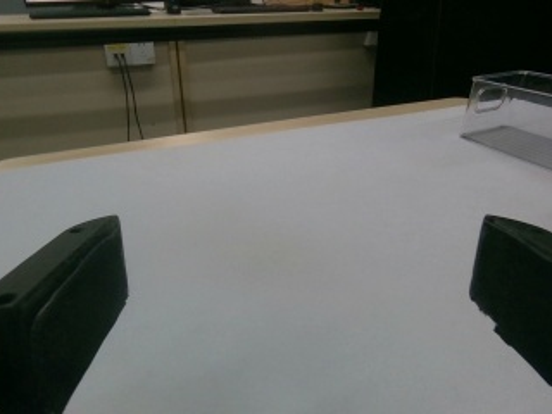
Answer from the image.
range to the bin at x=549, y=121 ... 38.9 cm
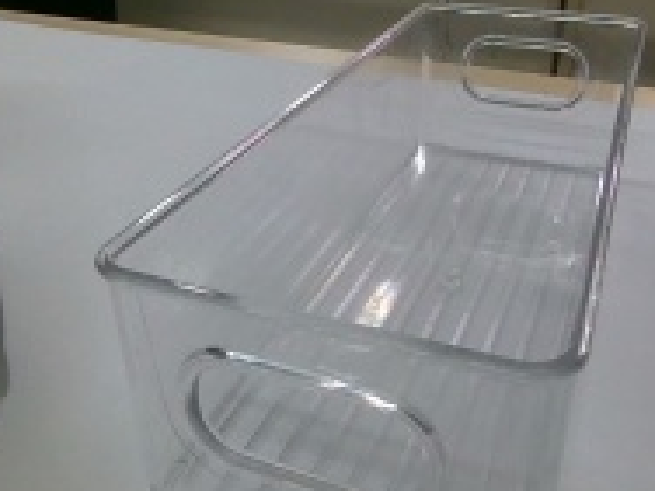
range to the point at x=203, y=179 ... 18.9 cm
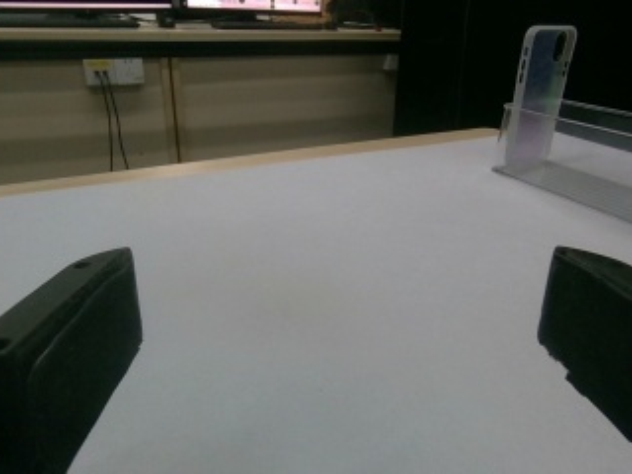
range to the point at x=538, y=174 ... 44.8 cm
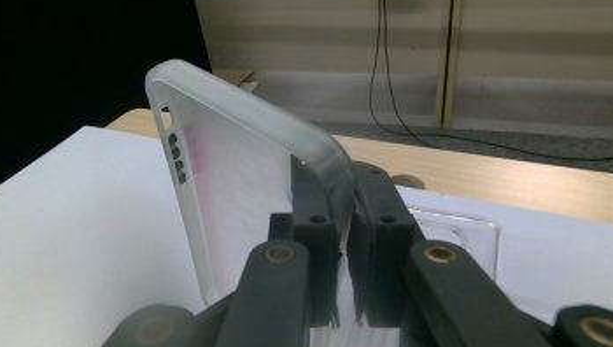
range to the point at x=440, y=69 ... 145.2 cm
